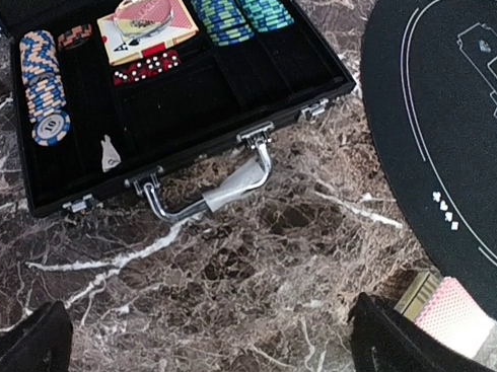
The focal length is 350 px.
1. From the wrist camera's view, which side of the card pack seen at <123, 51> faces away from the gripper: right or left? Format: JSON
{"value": "left"}
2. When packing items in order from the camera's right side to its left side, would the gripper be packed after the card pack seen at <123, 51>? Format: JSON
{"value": "no"}
